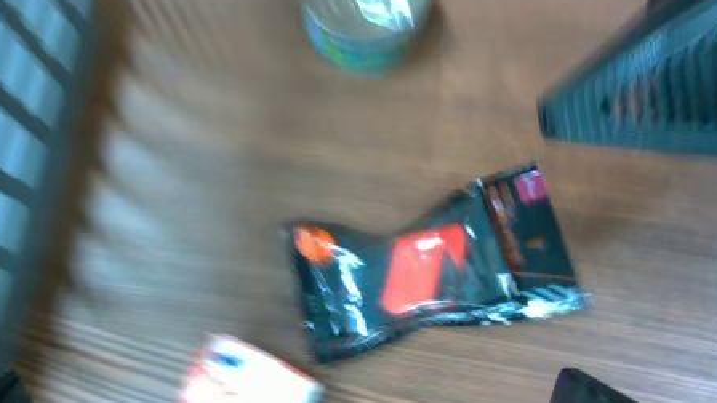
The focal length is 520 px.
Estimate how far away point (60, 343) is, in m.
0.302
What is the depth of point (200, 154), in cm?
32.4
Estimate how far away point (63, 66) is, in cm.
30.4
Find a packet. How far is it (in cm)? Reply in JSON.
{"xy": [472, 269], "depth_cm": 27.6}
